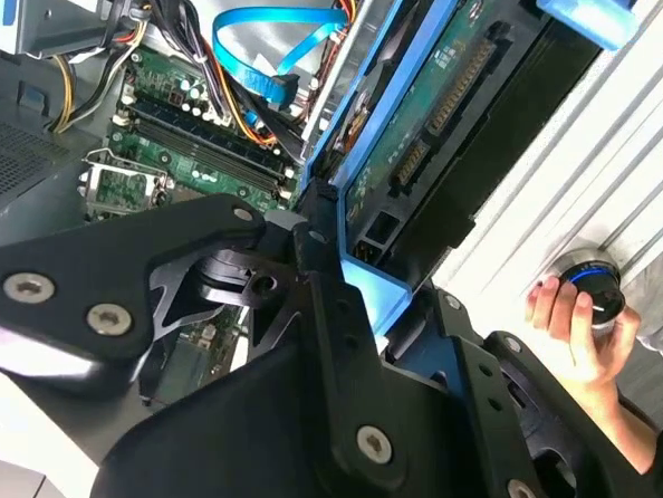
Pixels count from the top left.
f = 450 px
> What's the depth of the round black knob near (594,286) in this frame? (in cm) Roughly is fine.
The round black knob near (594,286) has a depth from the camera of 43 cm.
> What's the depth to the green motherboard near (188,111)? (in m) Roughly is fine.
The green motherboard near (188,111) lies at roughly 0.37 m from the camera.
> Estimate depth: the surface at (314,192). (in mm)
Along the camera's viewing axis, the surface at (314,192) is 149 mm out.
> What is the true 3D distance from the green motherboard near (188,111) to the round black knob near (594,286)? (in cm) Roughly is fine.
The distance from the green motherboard near (188,111) to the round black knob near (594,286) is 41 cm.
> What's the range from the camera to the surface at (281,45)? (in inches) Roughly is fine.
The distance from the camera to the surface at (281,45) is 14 in.
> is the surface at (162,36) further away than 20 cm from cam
yep
